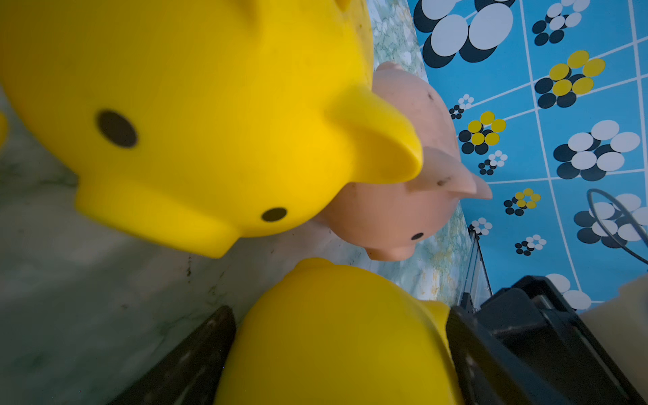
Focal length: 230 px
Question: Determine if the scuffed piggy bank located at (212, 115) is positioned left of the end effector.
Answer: Yes.

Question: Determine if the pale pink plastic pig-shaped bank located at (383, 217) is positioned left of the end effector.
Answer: No.

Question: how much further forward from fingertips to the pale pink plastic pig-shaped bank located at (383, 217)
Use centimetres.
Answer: Roughly 4.1 centimetres.

